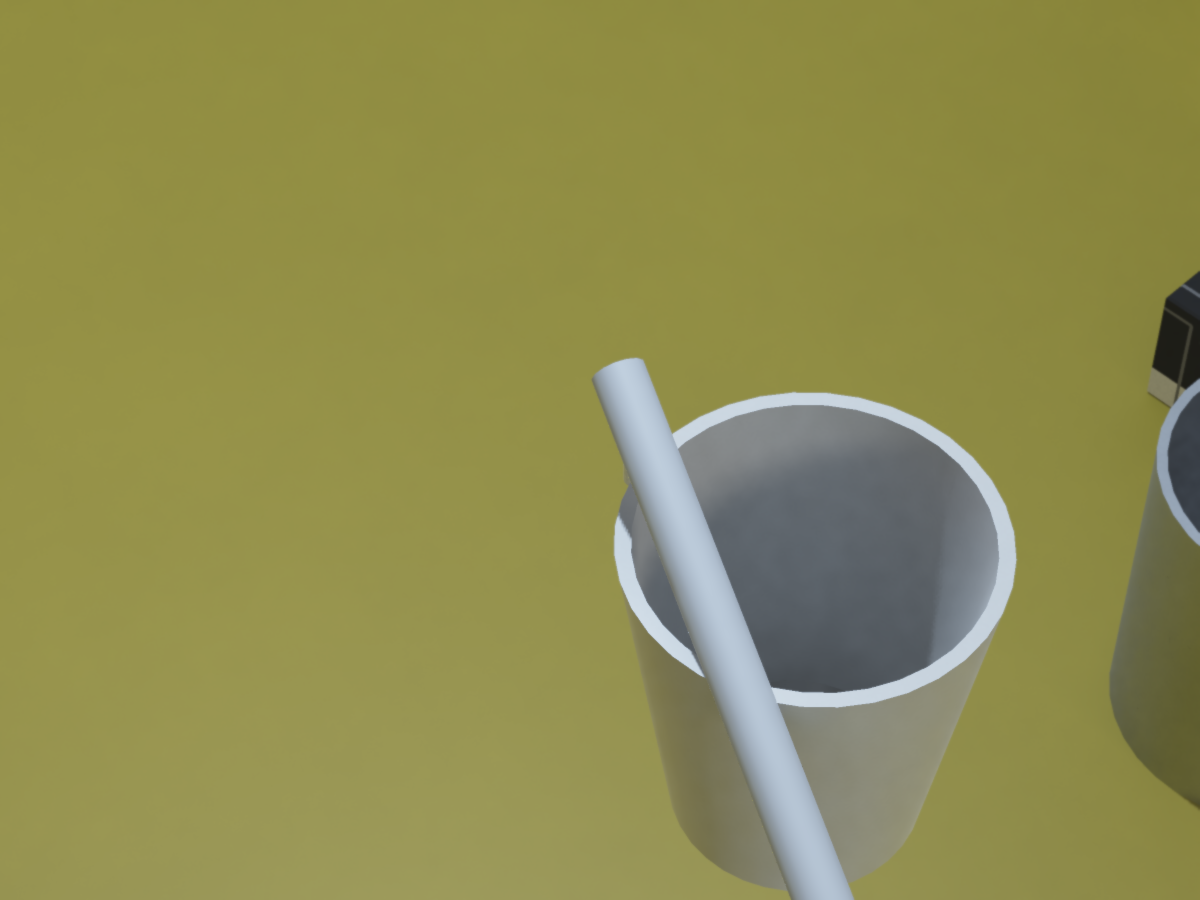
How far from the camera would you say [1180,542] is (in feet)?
2.679

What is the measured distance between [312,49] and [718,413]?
577 mm

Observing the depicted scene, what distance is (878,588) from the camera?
57.7 cm

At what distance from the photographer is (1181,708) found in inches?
33.73

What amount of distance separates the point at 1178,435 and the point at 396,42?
37.5 centimetres

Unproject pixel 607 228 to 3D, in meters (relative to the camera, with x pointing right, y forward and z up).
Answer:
(0.003, 1.036, 0.077)

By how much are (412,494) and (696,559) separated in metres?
0.451

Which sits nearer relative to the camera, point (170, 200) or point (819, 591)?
point (819, 591)

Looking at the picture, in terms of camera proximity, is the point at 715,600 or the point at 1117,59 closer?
the point at 715,600

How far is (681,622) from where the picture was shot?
57.2 centimetres

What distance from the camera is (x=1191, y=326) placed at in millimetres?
949

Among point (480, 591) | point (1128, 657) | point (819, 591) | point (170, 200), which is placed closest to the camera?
point (819, 591)

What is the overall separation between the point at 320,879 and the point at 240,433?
0.174 m

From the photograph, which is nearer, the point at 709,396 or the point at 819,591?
the point at 819,591

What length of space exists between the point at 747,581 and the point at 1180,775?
0.336 meters

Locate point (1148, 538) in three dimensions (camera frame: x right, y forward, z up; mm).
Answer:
(155, 841, -25)

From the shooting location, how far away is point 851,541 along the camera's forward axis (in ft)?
1.879

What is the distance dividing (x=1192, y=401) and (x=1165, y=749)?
10.6cm

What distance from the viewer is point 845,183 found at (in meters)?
1.050

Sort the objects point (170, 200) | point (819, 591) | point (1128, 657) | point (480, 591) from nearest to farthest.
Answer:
point (819, 591)
point (1128, 657)
point (480, 591)
point (170, 200)

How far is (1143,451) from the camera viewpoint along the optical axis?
0.969 m

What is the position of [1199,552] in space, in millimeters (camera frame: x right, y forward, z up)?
(163, 810, -28)

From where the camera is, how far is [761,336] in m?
1.003
